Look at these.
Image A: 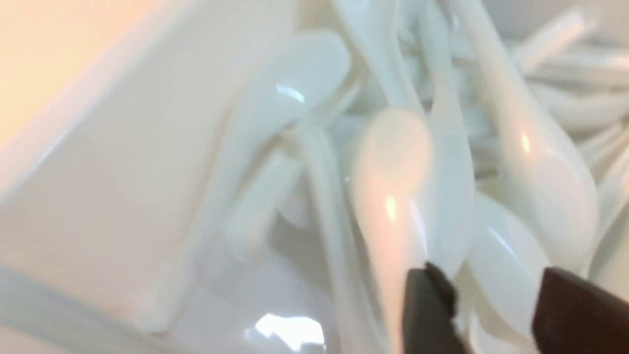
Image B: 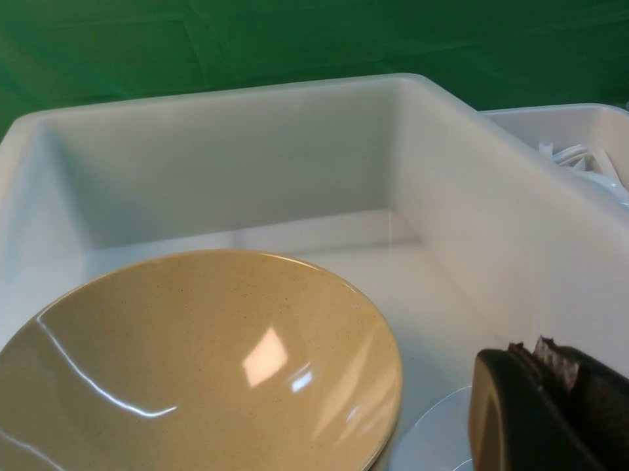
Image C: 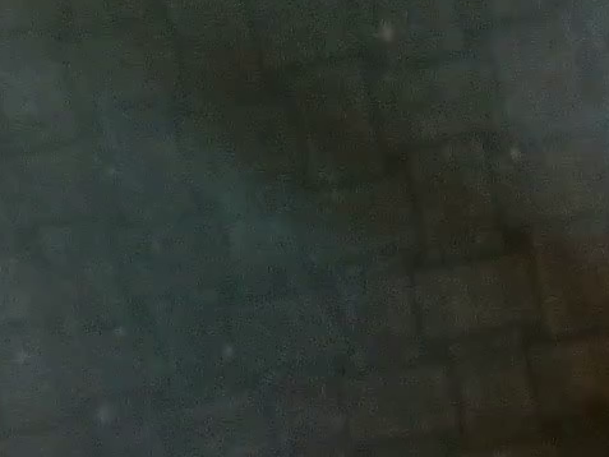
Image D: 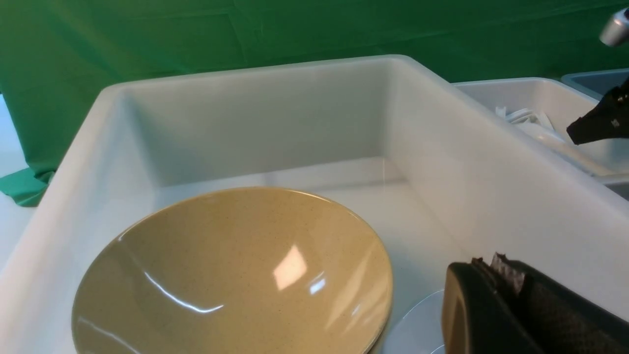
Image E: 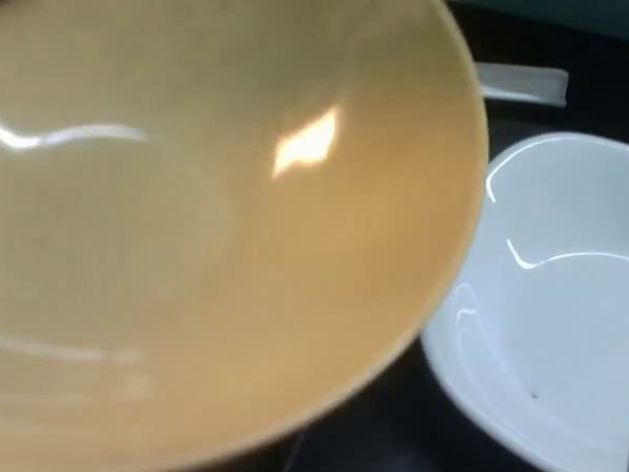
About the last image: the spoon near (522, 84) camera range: 38.9cm.
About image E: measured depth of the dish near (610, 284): 34.0cm.
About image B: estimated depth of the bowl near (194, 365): 41.0cm.
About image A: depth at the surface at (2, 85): 20.2cm.
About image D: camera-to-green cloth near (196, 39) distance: 59.0cm.
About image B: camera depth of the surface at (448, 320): 50.4cm.
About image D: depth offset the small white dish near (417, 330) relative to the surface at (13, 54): -17.2cm.
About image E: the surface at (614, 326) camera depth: 33.1cm.
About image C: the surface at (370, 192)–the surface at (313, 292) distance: 1.4cm.
